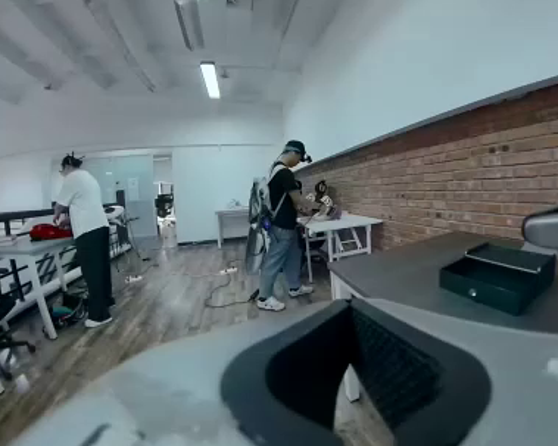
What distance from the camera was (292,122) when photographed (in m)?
3.67

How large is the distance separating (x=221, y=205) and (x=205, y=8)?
130.80 inches

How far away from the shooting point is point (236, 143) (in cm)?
428.1

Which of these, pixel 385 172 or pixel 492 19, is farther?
pixel 385 172

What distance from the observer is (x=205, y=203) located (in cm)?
437.6

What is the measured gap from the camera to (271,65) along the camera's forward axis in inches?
115.24

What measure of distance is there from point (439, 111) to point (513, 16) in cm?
56.9

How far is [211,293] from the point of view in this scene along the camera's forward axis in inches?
95.01

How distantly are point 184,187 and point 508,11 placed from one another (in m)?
4.79

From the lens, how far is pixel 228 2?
144.3cm

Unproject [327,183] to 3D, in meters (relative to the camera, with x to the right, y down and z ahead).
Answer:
(0.615, -0.508, 2.784)

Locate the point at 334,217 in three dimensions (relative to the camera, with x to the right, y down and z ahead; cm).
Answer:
(50.2, -4.6, 198.3)

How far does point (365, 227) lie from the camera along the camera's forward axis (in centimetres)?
170.5

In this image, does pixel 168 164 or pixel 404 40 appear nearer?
pixel 404 40

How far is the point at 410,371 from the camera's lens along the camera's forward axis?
63 millimetres

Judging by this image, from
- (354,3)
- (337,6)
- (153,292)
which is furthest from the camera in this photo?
(153,292)

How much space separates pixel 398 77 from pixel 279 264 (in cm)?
169.2

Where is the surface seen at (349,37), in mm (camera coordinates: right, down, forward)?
(554, -1684, 1517)

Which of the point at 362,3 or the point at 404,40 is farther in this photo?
the point at 362,3

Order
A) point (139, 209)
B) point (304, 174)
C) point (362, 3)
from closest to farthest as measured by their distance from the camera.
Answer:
1. point (362, 3)
2. point (304, 174)
3. point (139, 209)

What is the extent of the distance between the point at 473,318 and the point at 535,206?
70.3 cm

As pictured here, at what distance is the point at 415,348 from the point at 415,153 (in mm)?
1498

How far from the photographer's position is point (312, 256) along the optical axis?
2.77m
